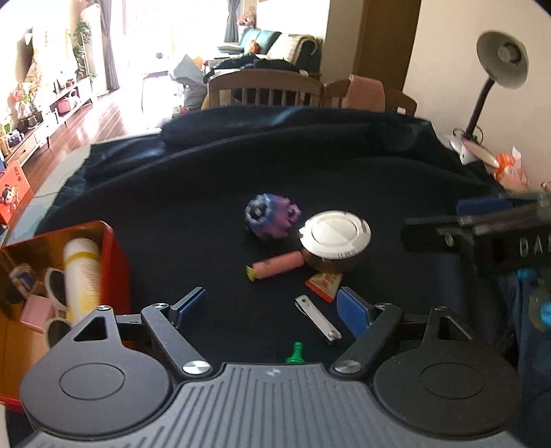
Input: Is the spot at pixel (276, 297) in front of the spot at pixel (180, 219), as seen from the camera?
Output: Yep
Input: Tell me if the green pawn near (295, 355) is farther away than the spot at pixel (293, 276).
Output: Nope
Input: Compared with the spot at pixel (489, 209), is the spot at pixel (383, 53) farther from the camera?
Output: Yep
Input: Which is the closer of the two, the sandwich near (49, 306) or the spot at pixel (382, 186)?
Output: Can't see any sandwich
Input: Find the depth of the pink tube near (277, 265). [cm] Leave out the unit.
Output: 26.0
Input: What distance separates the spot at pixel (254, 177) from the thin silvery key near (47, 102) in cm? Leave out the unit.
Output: Thin silvery key not visible
